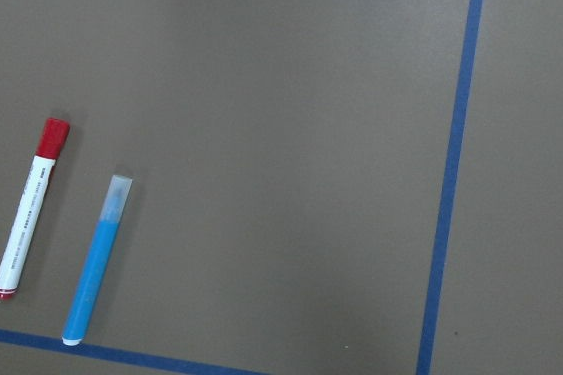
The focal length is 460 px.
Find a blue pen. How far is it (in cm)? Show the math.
Location: (92, 274)
Edge pixels: (70, 345), (123, 177)
Apparent size = √((123 − 70)² + (345 − 177)²) = 176 px
True size ≈ 13.2 cm
Depth = focal length × true size / apparent size = 460 × 13.2 / 176 = 34.5 cm
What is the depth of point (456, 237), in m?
0.355
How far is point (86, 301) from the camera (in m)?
0.352
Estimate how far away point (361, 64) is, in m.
0.367
